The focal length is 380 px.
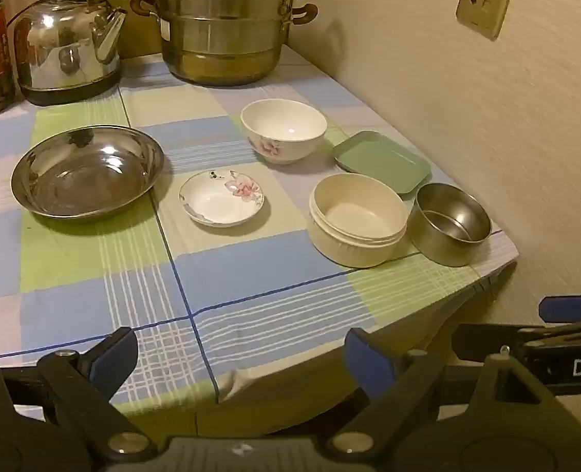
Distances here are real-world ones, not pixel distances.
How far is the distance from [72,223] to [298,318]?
11.67 inches

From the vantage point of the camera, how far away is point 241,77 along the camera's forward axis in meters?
0.718

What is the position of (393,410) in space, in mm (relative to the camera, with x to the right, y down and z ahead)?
(22, 35, 71)

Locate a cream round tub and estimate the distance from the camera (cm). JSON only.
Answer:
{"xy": [356, 220], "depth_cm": 50.0}

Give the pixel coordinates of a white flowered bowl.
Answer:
[283, 131]

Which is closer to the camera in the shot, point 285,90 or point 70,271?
point 70,271

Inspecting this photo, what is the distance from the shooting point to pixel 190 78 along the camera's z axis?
714 millimetres

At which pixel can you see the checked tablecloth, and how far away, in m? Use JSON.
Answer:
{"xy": [56, 274], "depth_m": 0.365}

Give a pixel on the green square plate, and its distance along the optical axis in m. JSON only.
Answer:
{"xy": [381, 161], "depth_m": 0.605}

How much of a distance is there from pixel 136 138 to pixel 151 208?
0.138 meters

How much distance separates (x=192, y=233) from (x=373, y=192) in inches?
9.26

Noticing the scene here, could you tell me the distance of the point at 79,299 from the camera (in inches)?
13.87

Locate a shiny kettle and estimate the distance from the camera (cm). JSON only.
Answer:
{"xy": [69, 49], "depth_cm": 57.3}

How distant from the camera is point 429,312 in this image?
43.2 cm

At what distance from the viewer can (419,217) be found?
459 mm

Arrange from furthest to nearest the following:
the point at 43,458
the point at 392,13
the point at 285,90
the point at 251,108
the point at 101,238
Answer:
the point at 285,90
the point at 392,13
the point at 251,108
the point at 101,238
the point at 43,458

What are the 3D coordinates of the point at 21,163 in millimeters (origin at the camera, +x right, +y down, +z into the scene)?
(-373, -105, 436)

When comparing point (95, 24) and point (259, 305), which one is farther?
point (95, 24)

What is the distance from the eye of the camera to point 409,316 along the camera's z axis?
41.2 cm

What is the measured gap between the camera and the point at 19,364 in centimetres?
28.4

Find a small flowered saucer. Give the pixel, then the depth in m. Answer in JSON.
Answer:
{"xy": [222, 197], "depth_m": 0.491}

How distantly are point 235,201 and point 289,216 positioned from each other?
0.072 metres

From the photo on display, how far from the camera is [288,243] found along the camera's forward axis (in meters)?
0.453
